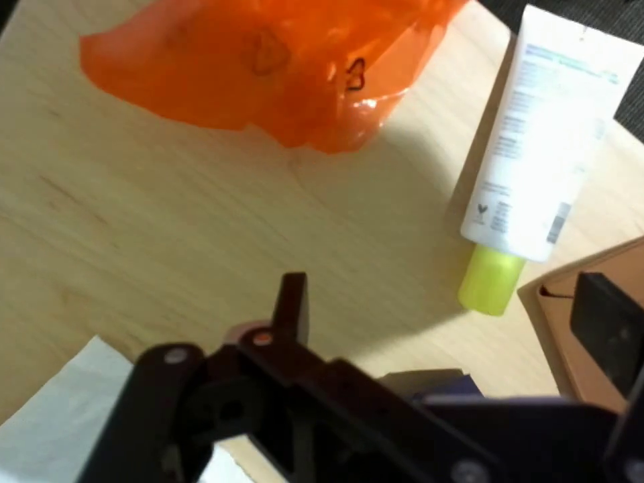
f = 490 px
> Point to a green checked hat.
not in view
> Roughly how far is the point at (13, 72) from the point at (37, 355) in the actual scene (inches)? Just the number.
5.6
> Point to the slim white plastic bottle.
(539, 154)
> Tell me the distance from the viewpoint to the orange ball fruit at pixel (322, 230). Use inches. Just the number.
no orange ball fruit visible
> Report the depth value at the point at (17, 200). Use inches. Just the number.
9.7
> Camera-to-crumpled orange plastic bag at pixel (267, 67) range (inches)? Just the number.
8.0
